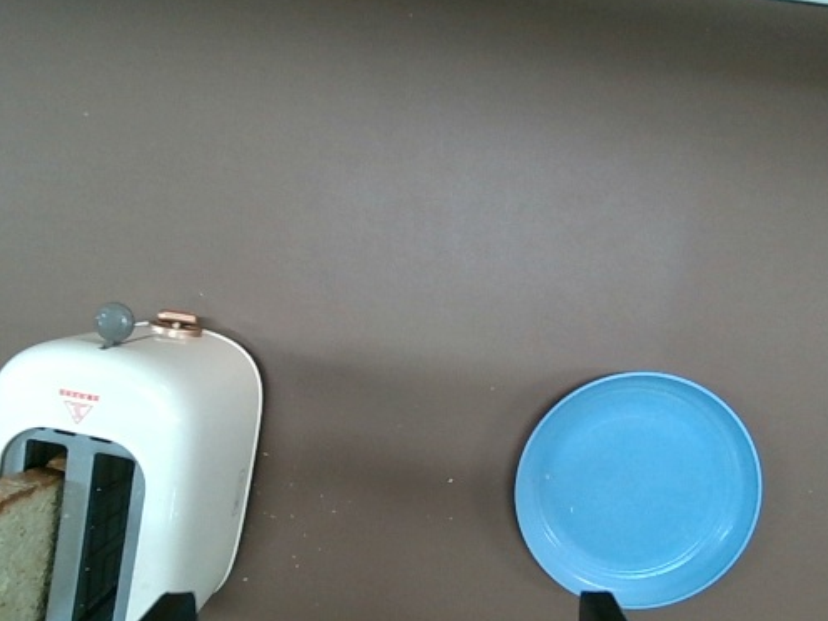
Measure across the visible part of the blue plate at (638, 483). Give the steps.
Physical size ≈ 19.7 cm
Edges: (523, 456), (754, 521)
Apparent size = √((754 - 523)² + (521 - 456)²) = 240 px
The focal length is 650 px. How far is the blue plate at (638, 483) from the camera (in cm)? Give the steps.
Depth = focal length × physical size / apparent size = 650 × 19.7 / 240 = 53.4 cm
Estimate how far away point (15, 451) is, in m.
0.38
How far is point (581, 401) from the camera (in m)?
0.52
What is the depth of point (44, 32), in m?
0.51
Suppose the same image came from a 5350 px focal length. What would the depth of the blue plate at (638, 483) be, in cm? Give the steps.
Depth = focal length × physical size / apparent size = 5350 × 19.7 / 240 = 439.1 cm
